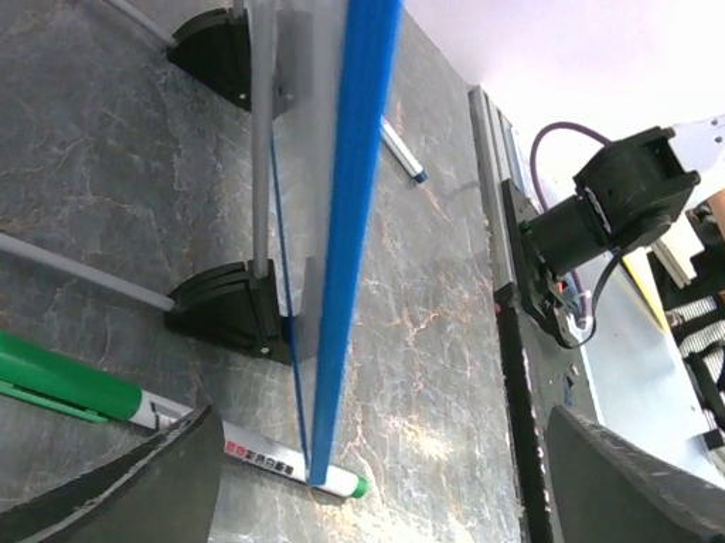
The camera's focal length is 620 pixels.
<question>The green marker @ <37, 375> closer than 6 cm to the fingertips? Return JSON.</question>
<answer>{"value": false}</answer>
